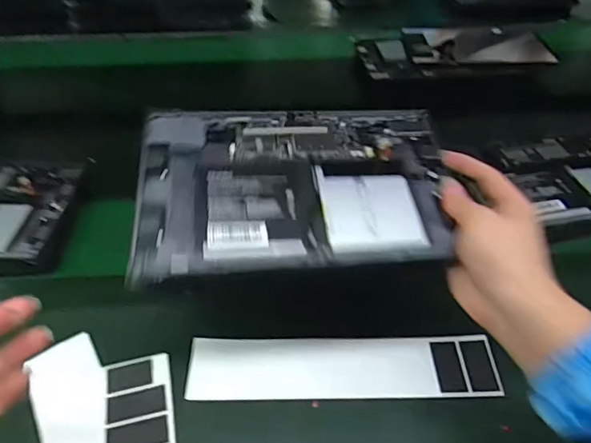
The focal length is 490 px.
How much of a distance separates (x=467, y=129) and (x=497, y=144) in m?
0.047

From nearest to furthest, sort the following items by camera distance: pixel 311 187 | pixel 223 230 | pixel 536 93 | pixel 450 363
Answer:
1. pixel 223 230
2. pixel 311 187
3. pixel 450 363
4. pixel 536 93

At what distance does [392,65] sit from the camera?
0.812 m

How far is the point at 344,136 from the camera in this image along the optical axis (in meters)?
0.436

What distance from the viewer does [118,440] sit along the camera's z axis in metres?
0.388

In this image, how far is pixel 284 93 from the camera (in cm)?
99.1

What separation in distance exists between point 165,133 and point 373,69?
1.581ft

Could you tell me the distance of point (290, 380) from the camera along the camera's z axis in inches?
18.31

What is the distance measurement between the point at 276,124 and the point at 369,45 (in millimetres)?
516

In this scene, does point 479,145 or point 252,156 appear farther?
point 479,145

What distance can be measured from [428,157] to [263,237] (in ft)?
0.558

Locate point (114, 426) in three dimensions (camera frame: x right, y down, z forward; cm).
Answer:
(-14.7, 16.7, 39.6)

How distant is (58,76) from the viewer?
1.041m

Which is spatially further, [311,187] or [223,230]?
[311,187]

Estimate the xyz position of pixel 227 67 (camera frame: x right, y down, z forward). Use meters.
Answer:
(-0.143, -0.321, 1.012)

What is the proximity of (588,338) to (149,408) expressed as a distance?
0.331 meters

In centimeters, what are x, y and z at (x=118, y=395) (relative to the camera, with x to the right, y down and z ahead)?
(-15.1, 14.8, 41.4)

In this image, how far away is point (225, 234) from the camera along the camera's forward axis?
35.5 cm

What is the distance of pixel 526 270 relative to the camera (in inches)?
12.54

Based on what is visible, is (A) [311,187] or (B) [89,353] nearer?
(A) [311,187]

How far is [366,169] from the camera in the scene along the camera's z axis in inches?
16.18

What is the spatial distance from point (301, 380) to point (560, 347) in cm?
23.9

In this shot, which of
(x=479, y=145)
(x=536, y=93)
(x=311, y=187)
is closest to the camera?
(x=311, y=187)
